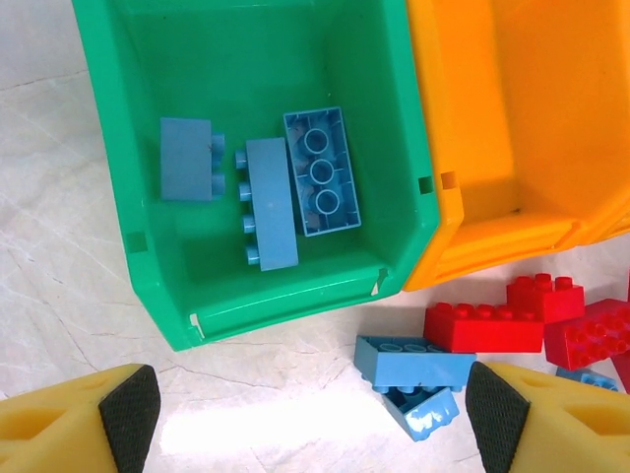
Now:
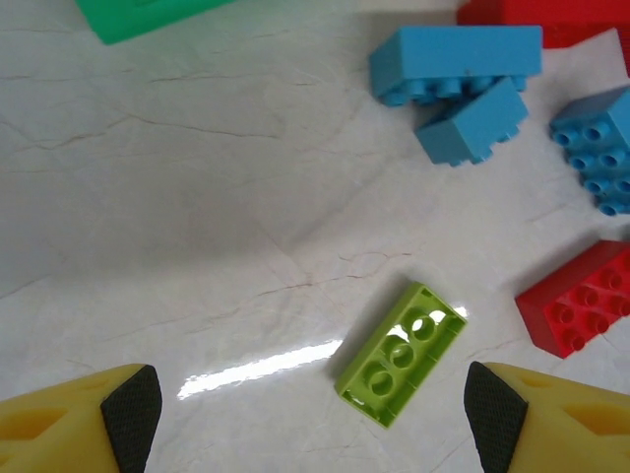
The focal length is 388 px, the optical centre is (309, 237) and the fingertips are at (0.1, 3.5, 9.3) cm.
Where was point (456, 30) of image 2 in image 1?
[416, 354]
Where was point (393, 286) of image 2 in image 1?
out of view
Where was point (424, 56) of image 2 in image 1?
[392, 371]
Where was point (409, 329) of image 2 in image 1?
out of view
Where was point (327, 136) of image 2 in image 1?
[315, 390]
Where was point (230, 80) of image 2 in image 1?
[254, 346]
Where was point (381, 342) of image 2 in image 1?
out of view
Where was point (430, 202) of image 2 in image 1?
[382, 441]
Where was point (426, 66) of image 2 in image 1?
[392, 377]
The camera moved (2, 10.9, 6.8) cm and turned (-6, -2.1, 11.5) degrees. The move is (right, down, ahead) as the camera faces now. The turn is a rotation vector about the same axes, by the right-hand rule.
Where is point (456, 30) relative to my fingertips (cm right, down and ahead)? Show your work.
Match in image 1: (416, 354)
Lens distortion: small
Without the rotation = (416, 354) rotated by (6, 2.1, -11.5) degrees = (446, 288)
Parallax in y = 288 − 30 = 258 px
Pixels from centre = 288 − 237 = 51 px
Depth = (focal length × move down − pixels from centre × move ahead) ÷ parallax = (388 × 10.9 − 51 × 6.8) ÷ 258 = (4229.2 − 346.8) ÷ 258 = 3882.4 ÷ 258 = 15.0 cm
Right of the camera ≈ 5.8 cm
Down from the camera ≈ -8.1 cm
Offset = (right, down, depth) − fingertips = (5.8, -8.1, 15.0) − (0.1, 3.5, 9.3) = (5.7, -11.6, 5.7) cm
Would the fingertips close on that exact spot? no
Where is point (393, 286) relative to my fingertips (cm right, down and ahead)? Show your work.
Match in image 1: out of view, so can't triangulate
Depth by eye ≈ 18.7 cm
Right of the camera = (x − centre x) × depth ÷ focal length = (393 − 309) × 18.7 ÷ 388 = 4.0 cm
Down from the camera = (y − centre y) × depth ÷ focal length = (286 − 237) × 18.7 ÷ 388 = 2.4 cm
Offset = (right, down, depth) − fingertips = (4.0, 2.4, 18.7) − (0.1, 3.5, 9.3) = (3.9, -1.1, 9.4) cm
Would the fingertips close on that exact spot? no
